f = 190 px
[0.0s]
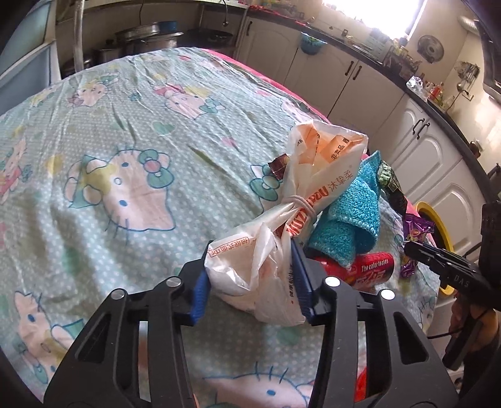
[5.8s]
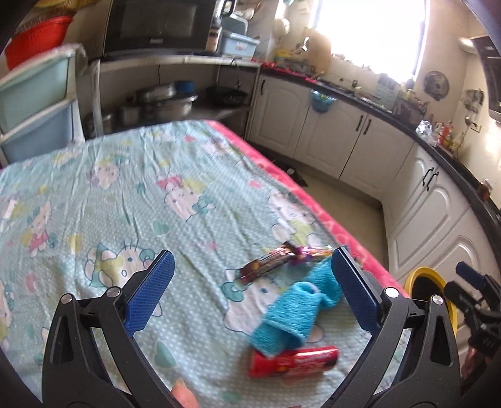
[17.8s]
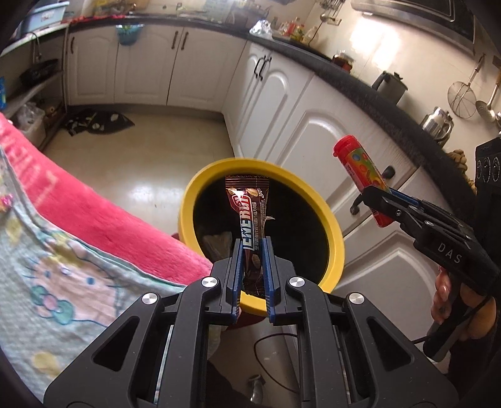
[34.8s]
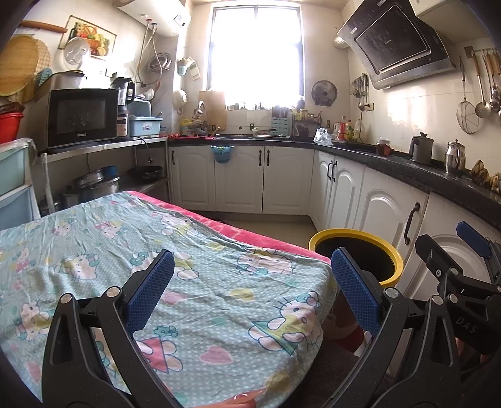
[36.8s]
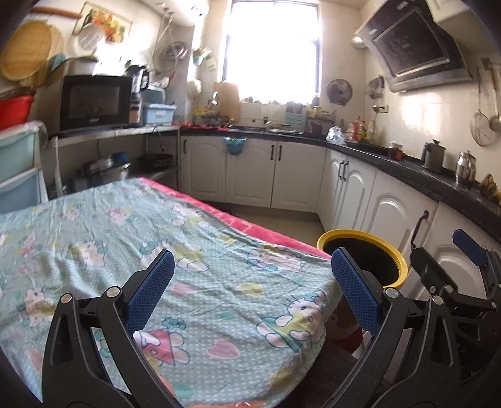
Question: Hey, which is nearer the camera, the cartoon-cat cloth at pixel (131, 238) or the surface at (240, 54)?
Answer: The cartoon-cat cloth at pixel (131, 238)

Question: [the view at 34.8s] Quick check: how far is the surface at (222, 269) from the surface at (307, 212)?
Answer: Around 1.484 meters

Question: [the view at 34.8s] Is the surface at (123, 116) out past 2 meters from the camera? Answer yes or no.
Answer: No

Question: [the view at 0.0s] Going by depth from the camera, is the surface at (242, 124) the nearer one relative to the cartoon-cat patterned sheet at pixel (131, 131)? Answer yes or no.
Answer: No

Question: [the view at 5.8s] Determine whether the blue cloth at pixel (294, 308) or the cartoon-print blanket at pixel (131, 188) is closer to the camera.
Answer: The blue cloth

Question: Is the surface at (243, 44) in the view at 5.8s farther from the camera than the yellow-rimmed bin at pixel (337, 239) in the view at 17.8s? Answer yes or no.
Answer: Yes

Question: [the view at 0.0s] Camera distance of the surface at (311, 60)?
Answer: Around 1.044 meters

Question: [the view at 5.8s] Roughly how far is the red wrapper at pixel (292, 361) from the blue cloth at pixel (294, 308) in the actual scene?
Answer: Around 0.057 meters

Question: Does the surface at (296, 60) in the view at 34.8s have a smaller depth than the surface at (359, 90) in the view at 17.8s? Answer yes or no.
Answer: No

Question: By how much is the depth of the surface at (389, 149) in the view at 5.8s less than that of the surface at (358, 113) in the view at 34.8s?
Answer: 0.565 meters

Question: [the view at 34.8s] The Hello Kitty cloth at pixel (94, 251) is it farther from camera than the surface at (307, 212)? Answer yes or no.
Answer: No

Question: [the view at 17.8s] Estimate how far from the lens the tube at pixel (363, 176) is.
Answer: Around 0.151 meters

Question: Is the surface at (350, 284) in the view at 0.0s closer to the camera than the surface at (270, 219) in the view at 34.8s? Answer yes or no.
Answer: Yes

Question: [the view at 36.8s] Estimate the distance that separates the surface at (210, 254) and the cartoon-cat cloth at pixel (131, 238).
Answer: Around 0.176 meters

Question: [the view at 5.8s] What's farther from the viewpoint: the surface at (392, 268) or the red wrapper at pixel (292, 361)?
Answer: The surface at (392, 268)

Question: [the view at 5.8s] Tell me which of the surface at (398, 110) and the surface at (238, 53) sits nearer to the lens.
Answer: The surface at (238, 53)

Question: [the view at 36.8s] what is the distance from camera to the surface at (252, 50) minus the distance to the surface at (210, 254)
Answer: Around 1.457 meters

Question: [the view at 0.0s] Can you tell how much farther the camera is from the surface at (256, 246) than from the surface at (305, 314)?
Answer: Around 0.033 meters

